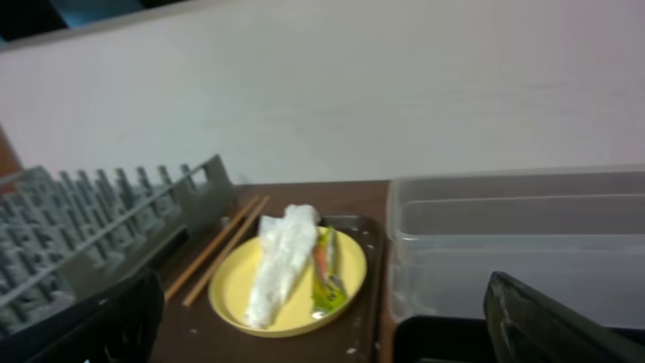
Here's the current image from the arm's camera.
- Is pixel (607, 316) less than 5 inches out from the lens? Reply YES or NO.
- NO
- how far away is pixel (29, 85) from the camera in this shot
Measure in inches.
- Roughly 30.4 inches
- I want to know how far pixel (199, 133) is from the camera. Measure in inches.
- Roughly 27.5 inches
